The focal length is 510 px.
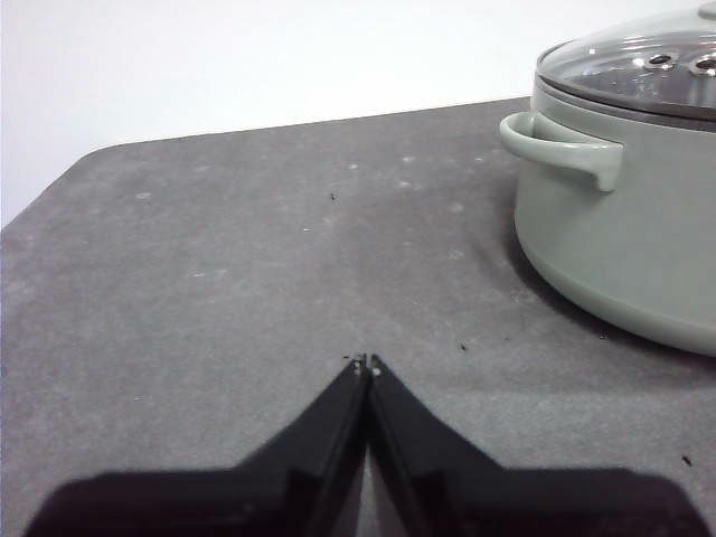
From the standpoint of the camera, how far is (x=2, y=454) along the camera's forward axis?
0.270m

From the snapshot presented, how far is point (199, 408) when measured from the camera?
0.935ft

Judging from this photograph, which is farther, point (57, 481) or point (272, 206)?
point (272, 206)

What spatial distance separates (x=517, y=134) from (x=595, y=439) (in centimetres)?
15.6

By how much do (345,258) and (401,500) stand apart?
0.332m

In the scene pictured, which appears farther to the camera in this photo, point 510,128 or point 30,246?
point 30,246

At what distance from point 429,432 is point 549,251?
0.817 ft

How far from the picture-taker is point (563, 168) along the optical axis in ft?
0.912

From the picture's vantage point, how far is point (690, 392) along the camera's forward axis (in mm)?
263

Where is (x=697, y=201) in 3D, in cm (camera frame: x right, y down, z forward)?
(14.8, -3.0, 22.8)

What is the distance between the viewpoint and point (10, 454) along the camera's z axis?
0.887 feet

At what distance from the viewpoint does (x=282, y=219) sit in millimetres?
481

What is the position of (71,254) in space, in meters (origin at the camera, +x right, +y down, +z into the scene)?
(-0.266, -0.013, 0.461)

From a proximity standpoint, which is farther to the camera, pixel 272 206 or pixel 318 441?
pixel 272 206

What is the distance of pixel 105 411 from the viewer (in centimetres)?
29.1

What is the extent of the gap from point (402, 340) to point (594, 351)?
112mm

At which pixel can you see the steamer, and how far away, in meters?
(625, 213), 0.253 meters

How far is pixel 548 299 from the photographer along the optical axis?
34.0cm
